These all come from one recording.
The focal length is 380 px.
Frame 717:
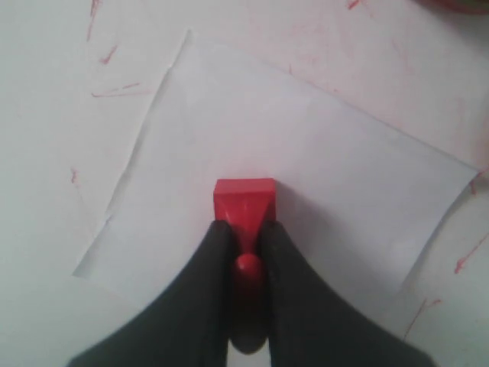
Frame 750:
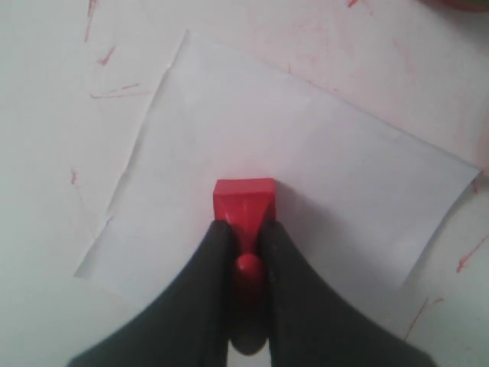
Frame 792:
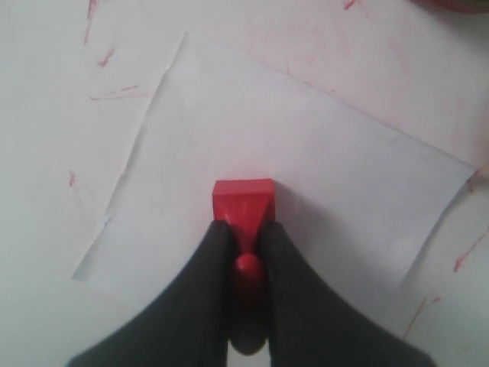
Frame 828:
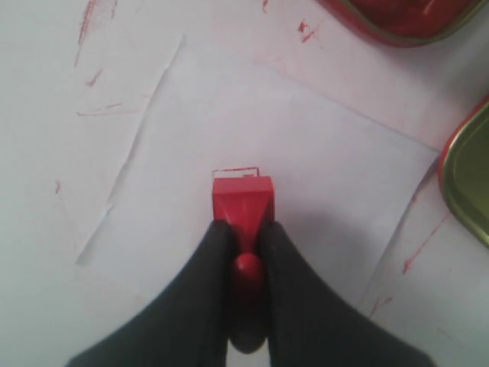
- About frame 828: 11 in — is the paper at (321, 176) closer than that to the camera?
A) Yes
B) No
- A)
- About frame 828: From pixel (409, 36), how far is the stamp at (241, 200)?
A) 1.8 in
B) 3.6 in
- B)
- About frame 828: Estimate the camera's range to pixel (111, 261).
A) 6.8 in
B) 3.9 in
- A)
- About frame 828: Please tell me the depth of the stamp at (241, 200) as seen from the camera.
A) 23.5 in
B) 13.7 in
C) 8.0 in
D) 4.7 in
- D)
